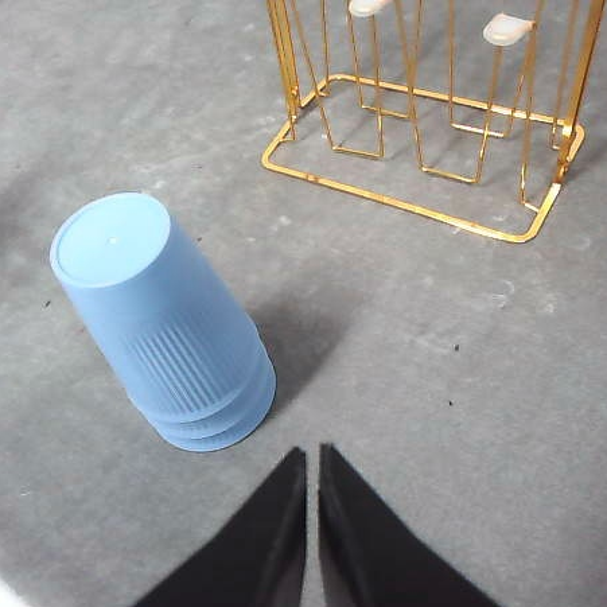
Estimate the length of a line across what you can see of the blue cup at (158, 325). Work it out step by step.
Real size ≈ 6.9 cm
Opposite edges: (106, 357), (224, 285)
Apparent size = √((224 − 106)² + (357 − 285)²) = 138 px
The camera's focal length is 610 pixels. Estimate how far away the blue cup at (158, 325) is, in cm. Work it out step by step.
Distance from the camera = focal length × real size ÷ apparent size = 610 × 6.9 ÷ 138 = 30.5 cm
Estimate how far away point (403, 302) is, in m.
0.407
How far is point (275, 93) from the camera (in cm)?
56.2
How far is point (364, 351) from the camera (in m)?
0.391
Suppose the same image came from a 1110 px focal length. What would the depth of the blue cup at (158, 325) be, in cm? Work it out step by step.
Distance from the camera = focal length × real size ÷ apparent size = 1110 × 6.9 ÷ 138 = 55.5 cm
